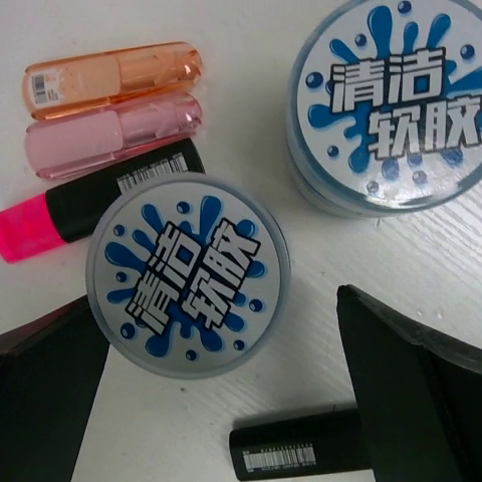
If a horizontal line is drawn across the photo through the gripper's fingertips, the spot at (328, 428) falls below it.
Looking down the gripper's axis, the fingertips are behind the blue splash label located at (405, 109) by 2 centimeters.
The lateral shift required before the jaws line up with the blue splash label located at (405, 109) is 5 centimeters to the right.
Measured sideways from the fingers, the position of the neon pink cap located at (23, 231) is 10 centimeters to the left.
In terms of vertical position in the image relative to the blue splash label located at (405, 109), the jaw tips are further down.
